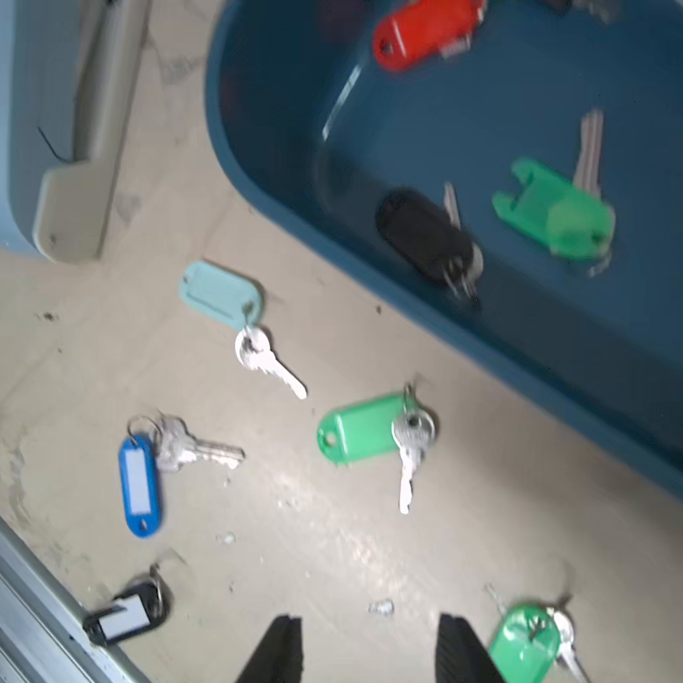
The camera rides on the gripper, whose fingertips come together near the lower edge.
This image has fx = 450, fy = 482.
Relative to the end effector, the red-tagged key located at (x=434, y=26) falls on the right.
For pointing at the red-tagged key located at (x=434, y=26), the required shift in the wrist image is up.
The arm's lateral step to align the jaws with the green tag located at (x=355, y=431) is 0.7 centimeters to the left.
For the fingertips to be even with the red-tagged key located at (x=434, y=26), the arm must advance 16.8 centimeters.
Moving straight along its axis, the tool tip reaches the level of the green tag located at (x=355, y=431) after 10.8 centimeters.
